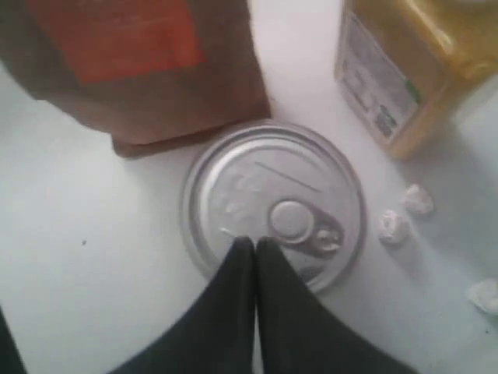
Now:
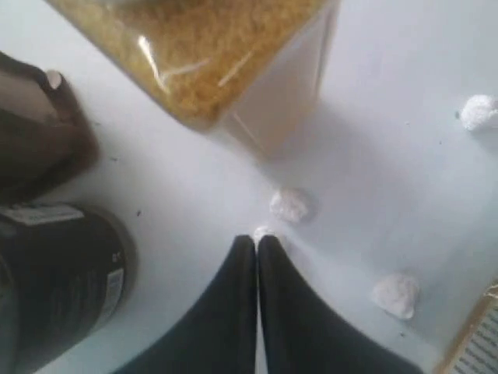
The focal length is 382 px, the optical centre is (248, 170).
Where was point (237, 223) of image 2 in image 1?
[368, 202]
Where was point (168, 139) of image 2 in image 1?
[327, 125]
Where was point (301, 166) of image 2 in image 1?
[432, 173]
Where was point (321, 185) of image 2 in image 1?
[446, 192]
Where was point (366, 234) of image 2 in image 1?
[474, 240]
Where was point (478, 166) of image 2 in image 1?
out of view
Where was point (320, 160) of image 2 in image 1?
[449, 172]
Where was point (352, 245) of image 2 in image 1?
[462, 245]
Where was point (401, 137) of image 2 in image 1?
out of view
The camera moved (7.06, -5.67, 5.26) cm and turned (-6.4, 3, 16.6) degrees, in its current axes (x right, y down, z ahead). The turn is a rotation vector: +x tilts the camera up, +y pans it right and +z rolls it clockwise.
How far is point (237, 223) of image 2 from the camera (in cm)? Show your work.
Match in image 1: (368, 202)
Lens distortion: small
Corrected for the turn = (368, 202) rotated by (6.4, -3, -16.6) degrees = (345, 127)
Parallax in x = 345 − 237 = 108 px
Pixels from centre = 345 − 248 = 97 px
Depth = (focal length × move right − pixels from centre × move ahead) ÷ parallax = (382 × 7.06 − 97 × 5.26) ÷ 108 = (2696.92 − 510.22) ÷ 108 = 2186.7 ÷ 108 = 20.2 cm
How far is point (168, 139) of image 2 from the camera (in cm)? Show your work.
Match in image 1: (327, 125)
Lens distortion: small
Corrected for the turn = (327, 125) rotated by (6.4, -3, -16.6) degrees = (286, 64)
Parallax in x = 286 − 168 = 118 px
Pixels from centre = 286 − 248 = 38 px
Depth = (focal length × move right − pixels from centre × move ahead) ÷ parallax = (382 × 7.06 − 38 × 5.26) ÷ 118 = (2696.92 − 199.88) ÷ 118 = 2497.04 ÷ 118 = 21.2 cm
